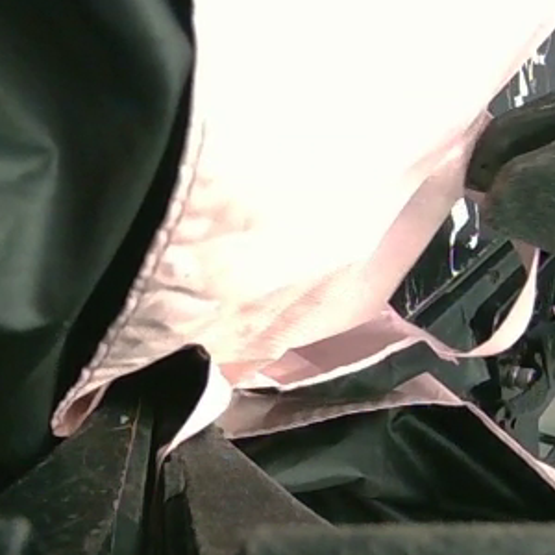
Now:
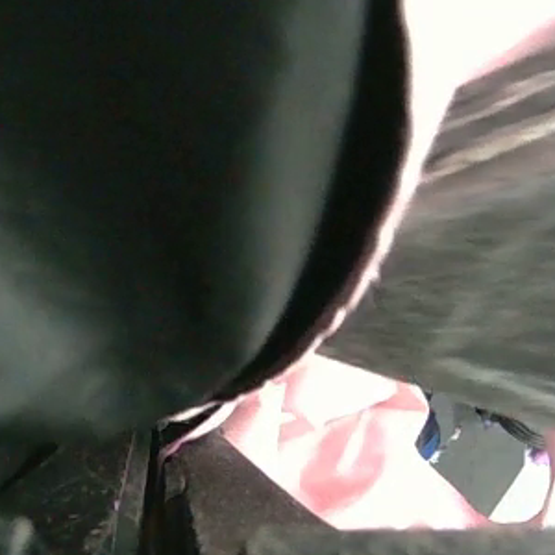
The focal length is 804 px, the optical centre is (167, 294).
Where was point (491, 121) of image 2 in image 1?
moved
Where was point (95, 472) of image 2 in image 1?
on the gripper
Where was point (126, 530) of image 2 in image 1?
on the gripper
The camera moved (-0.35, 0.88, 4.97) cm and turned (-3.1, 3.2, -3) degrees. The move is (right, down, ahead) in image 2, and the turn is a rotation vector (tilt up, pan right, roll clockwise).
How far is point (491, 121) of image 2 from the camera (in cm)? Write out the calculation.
Same point in image 1: it moved, so can't triangulate
Depth by eye ≈ 6.6 cm
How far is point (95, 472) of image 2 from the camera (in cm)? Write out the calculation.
Same point in image 1: it moves with the camera, so can't triangulate
Depth by eye ≈ 9.5 cm
